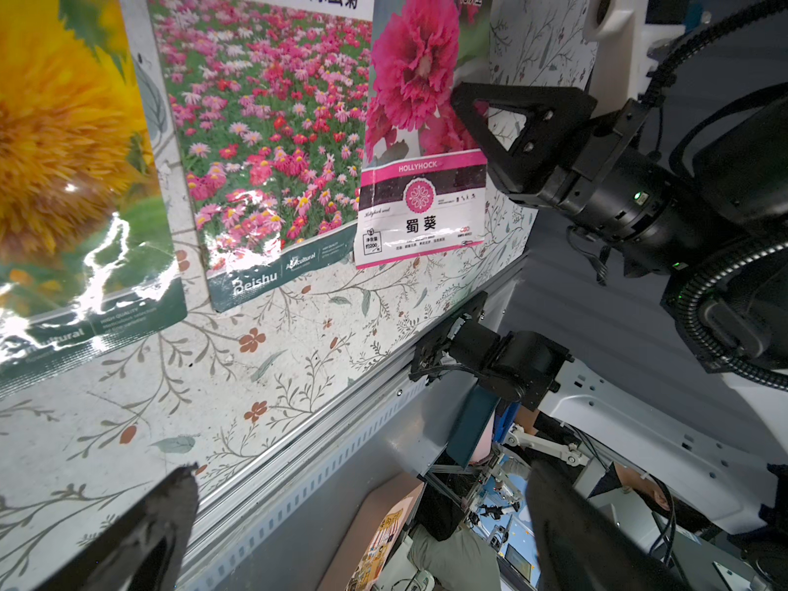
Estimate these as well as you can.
* **the sunflower packet at [0, 133] distance from viewpoint:** 9.9 cm
* **the sunflower packet at [0, 133] L/R of the gripper:** left
* **required vertical TCP shift to the sunflower packet at [0, 133], wrist frame:** 8.4 cm up
